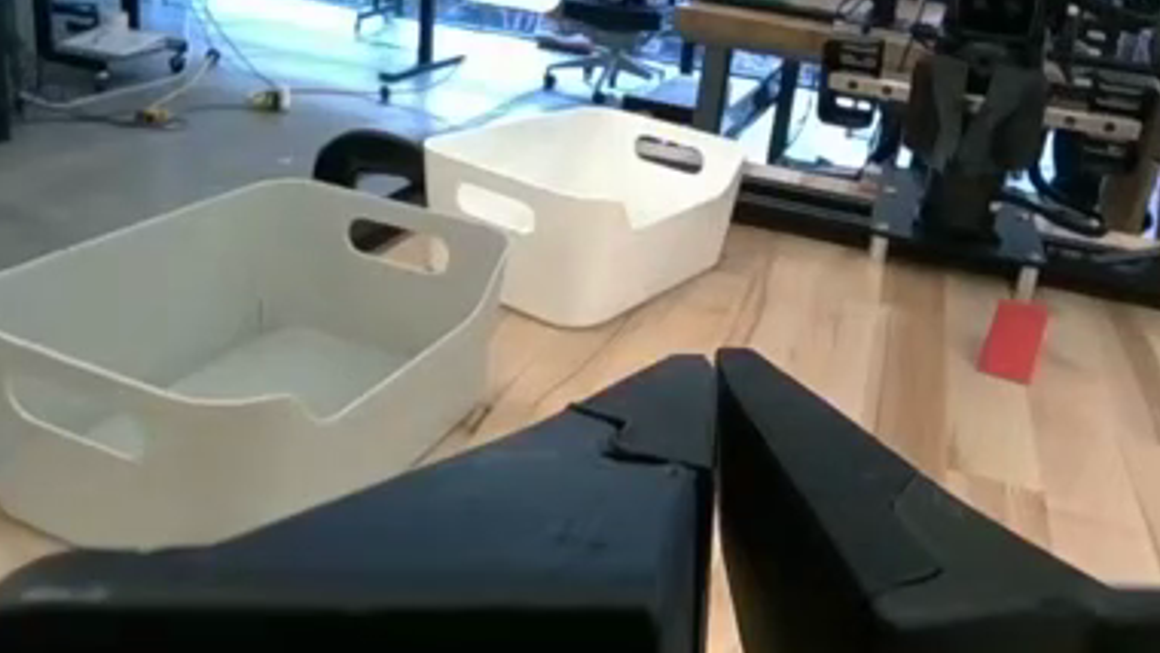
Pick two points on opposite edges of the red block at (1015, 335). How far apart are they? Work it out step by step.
Physical size ≈ 4.5 cm
Opposite edges: (1004, 375), (1025, 302)
Size in pixels = √((1025 − 1004)² + (375 − 302)²) = 76 px
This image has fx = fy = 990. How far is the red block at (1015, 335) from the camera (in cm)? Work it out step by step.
Distance from the camera = focal length × physical size / size in pixels = 990 × 4.5 / 76 = 58.6 cm
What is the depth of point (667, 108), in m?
2.716
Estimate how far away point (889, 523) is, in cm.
6.7
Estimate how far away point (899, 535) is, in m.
0.065
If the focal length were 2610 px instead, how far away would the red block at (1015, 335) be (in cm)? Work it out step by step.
Distance from the camera = focal length × physical size / size in pixels = 2610 × 4.5 / 76 = 154.5 cm
